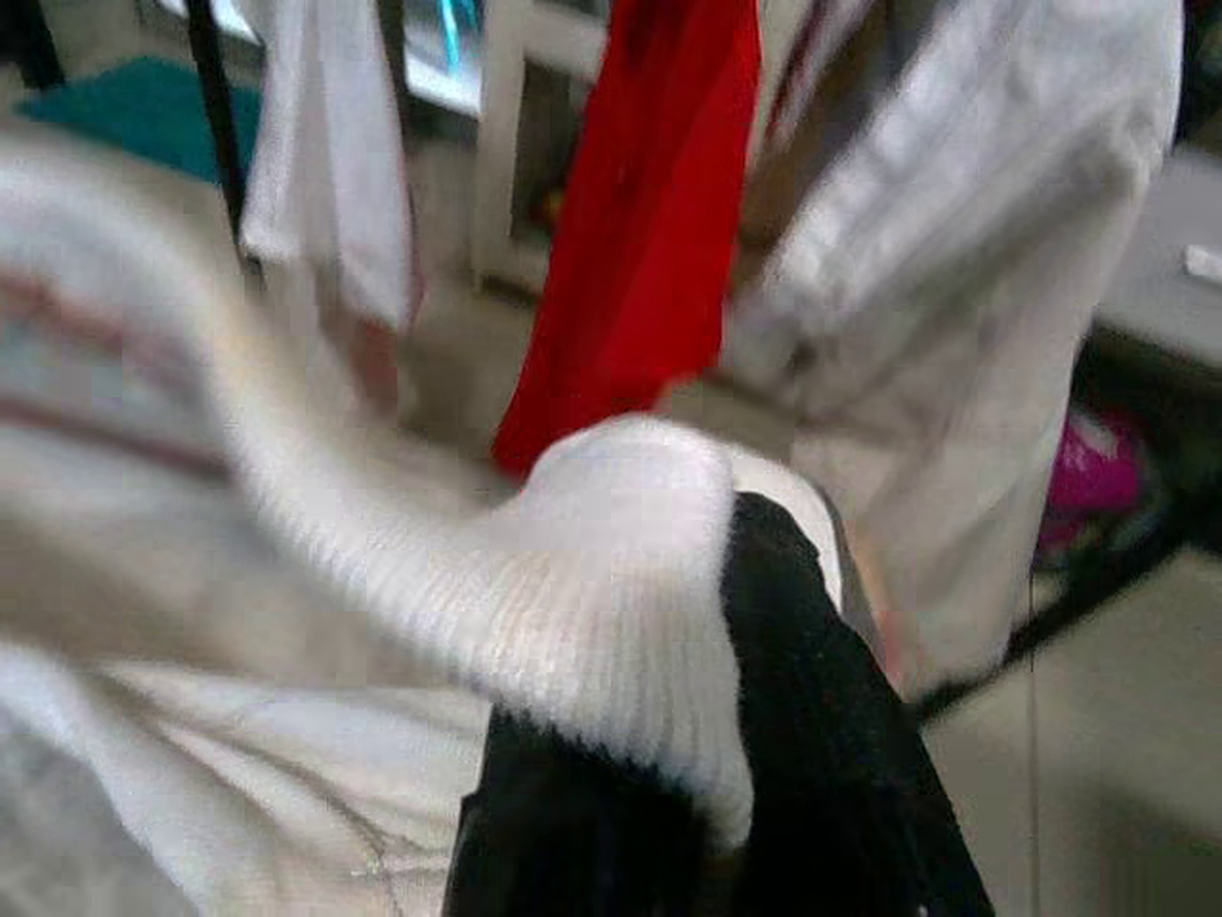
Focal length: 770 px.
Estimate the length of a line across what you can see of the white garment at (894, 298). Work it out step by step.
Real span ≈ 16.5 cm
Endpoints: (771, 259), (1071, 356)
Span in pixels = √((1071 - 771)² + (356 - 259)²) = 315 px
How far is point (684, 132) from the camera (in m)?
0.375
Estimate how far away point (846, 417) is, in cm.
59.5
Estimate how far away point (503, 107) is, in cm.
109.7
